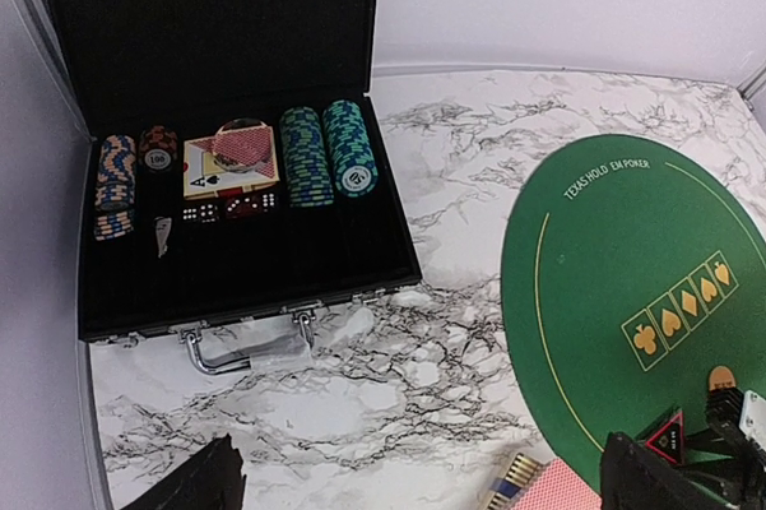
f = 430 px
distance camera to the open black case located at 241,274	34 cm.
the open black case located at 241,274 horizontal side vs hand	Left.
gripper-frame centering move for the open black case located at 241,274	15 cm left, 8 cm down.
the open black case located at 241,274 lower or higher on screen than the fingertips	Higher.
